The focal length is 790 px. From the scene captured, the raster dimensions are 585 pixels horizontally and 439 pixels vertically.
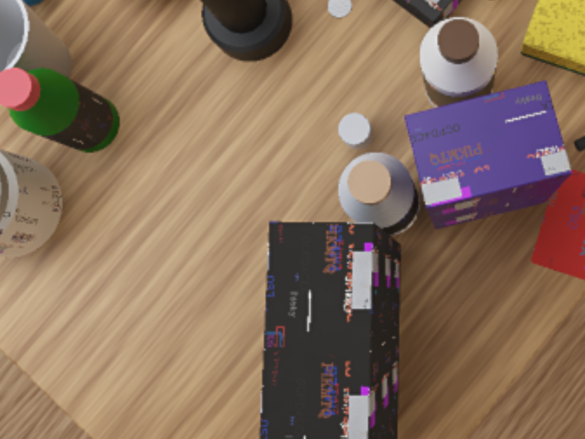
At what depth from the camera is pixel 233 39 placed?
67.9 cm

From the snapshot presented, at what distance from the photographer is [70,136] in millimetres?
673

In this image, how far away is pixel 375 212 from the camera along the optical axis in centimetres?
56.3

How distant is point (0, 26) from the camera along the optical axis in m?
0.73

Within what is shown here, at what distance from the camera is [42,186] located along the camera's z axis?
0.70m

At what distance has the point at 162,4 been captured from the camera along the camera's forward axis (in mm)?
734
